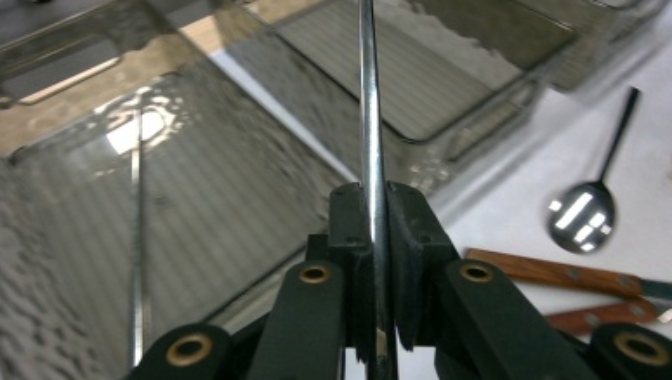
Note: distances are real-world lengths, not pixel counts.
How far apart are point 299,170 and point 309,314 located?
16.8 cm

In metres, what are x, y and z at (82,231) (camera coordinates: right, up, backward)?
(-0.175, -0.029, -0.261)

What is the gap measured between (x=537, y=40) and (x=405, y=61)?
115mm

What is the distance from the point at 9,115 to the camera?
0.292 meters

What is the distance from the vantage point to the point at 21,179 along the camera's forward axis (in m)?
0.291

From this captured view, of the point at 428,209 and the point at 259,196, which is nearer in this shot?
the point at 428,209

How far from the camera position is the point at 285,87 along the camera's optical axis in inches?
11.51

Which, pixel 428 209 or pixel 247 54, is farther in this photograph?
pixel 247 54

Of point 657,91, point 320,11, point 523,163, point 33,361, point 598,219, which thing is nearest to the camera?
point 33,361

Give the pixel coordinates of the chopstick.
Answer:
(368, 110)

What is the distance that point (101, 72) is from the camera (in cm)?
31.6

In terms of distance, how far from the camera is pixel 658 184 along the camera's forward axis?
0.261 metres

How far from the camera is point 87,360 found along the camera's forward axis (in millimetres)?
204

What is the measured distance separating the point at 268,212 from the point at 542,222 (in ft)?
0.609

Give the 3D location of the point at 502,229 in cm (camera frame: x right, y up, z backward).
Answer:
(11.1, -2.6, -24.8)

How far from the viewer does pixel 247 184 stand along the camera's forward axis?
27.6 cm

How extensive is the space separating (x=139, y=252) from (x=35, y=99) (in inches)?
6.38

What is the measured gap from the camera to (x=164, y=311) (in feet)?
0.745
